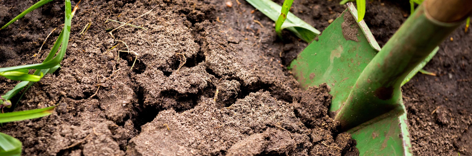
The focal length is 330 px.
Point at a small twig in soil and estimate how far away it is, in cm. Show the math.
Pixel: (129, 22)
Edges: (109, 33), (157, 6)
Size in pixels = sqrt((157 - 109)^2 + (33 - 6)^2) = 55 px
Physical size: about 5.6 cm
Distance = focal length * physical size / size in pixels = 330 * 5.6 / 55 = 33.6 cm
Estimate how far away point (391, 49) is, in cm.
24.5
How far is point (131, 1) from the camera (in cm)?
37.1
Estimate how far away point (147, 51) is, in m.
0.329
